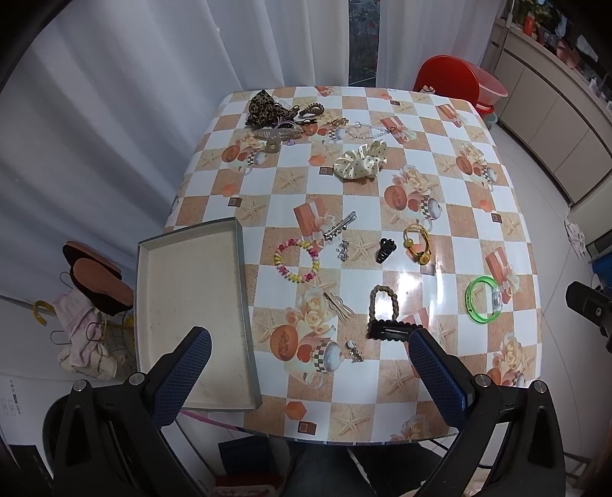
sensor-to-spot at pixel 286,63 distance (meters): 0.473
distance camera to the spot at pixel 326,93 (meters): 0.513
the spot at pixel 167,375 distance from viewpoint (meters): 0.072
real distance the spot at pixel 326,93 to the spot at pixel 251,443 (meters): 1.237
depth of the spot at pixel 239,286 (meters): 0.358
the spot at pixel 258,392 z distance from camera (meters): 0.300
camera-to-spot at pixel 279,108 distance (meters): 0.468
